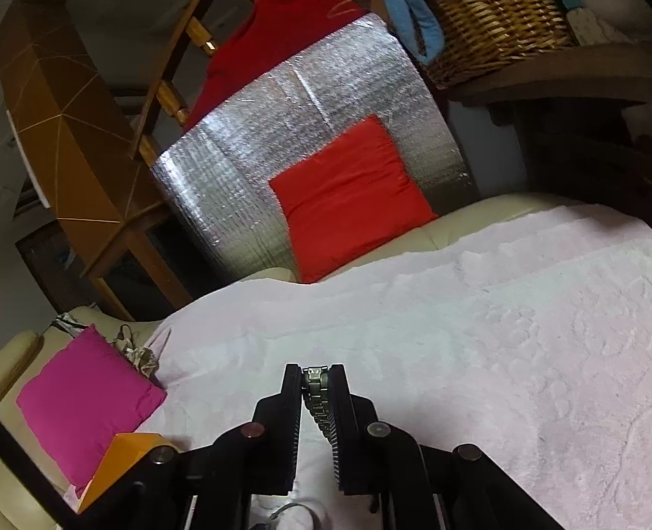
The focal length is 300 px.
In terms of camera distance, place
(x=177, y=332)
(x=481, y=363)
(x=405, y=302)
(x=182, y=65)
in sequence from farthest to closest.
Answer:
(x=182, y=65)
(x=177, y=332)
(x=405, y=302)
(x=481, y=363)

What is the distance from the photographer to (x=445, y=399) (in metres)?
0.25

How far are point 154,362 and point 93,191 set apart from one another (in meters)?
0.69

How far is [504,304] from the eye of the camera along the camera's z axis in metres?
0.30

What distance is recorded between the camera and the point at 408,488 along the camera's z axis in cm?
4.9

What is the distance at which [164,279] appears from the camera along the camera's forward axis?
972 mm

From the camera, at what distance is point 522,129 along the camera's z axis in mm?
745

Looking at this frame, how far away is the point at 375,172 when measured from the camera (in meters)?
0.79

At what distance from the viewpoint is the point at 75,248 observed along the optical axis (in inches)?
37.57

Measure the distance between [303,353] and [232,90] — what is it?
876mm

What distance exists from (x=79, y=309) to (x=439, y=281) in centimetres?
134.6

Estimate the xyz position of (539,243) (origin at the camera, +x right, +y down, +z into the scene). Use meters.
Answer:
(0.309, -0.040, 0.348)

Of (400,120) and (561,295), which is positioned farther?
(400,120)

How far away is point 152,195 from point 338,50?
891 mm

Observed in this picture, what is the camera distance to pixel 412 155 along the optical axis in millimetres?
875

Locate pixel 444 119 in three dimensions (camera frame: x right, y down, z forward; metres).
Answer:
(0.373, -0.465, 0.801)

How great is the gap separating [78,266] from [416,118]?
4848 millimetres

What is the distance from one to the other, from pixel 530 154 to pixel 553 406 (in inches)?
36.22

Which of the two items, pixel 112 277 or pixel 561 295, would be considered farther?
pixel 112 277

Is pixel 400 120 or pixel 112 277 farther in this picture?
pixel 112 277

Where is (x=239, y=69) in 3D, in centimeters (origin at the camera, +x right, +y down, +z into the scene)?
(-27.3, -66.0, 80.1)

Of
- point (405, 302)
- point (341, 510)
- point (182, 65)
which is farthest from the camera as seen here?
point (182, 65)

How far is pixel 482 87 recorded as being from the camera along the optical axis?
0.52m
